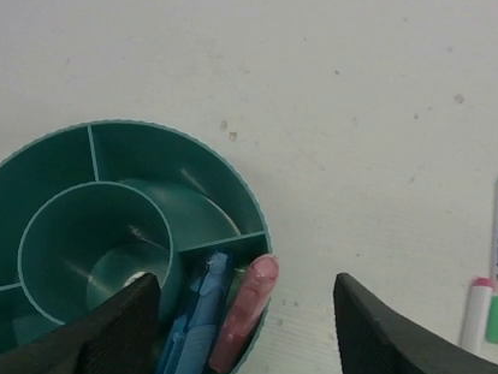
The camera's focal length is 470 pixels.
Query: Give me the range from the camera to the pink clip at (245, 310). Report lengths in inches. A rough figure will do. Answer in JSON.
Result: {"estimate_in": 8}
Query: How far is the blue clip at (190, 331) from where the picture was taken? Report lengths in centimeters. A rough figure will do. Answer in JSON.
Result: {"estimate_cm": 22}
